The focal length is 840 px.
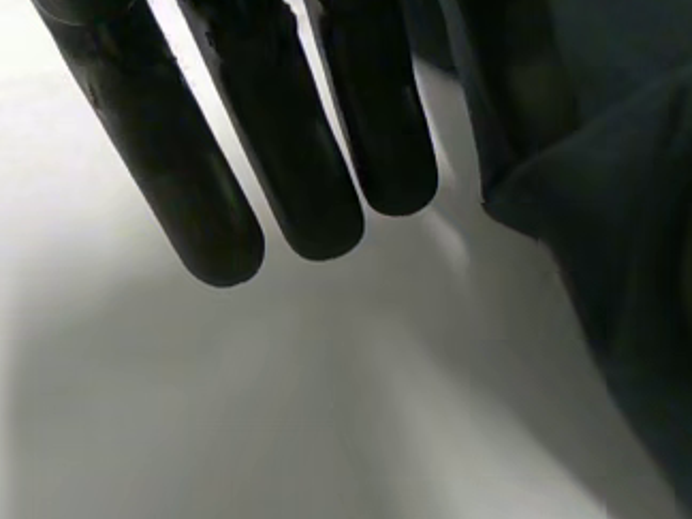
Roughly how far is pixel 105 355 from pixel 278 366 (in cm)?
5.8

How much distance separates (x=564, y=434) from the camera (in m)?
0.278

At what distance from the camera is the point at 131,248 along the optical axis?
12.95 inches

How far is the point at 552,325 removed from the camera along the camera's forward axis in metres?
0.307

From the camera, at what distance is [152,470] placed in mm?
270

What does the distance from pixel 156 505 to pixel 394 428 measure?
78 millimetres

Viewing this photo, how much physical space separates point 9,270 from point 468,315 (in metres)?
0.167

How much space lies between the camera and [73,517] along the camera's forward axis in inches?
10.22

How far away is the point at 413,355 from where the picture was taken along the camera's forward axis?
299 mm

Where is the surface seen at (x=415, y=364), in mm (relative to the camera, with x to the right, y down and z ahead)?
(25, 37, 296)

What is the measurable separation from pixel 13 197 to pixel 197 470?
5.58 inches

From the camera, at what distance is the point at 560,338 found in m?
0.304

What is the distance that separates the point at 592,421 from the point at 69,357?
0.590ft

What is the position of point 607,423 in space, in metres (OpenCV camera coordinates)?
(0.091, 0.057, 0.281)

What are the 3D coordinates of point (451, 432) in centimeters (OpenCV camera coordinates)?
(3.6, 5.8, 27.8)

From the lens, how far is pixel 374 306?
1.026 feet

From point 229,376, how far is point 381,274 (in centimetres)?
7.0

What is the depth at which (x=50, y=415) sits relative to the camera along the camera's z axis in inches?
11.13

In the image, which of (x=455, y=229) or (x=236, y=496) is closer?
(x=236, y=496)

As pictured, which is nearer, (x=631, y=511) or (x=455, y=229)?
(x=631, y=511)
